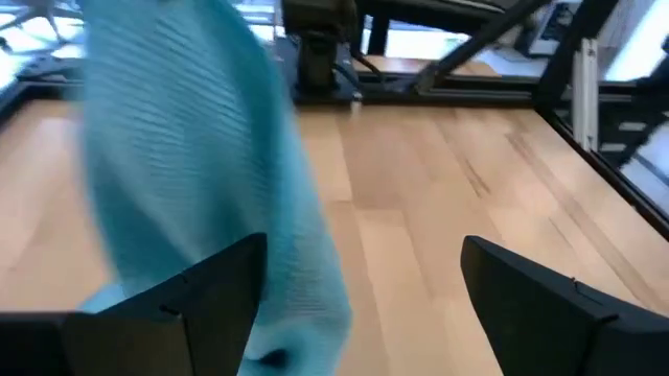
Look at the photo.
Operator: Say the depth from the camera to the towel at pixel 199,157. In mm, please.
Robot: Depth: 96 millimetres.
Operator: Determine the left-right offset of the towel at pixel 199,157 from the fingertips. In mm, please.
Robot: Roughly 49 millimetres to the left for the towel at pixel 199,157.
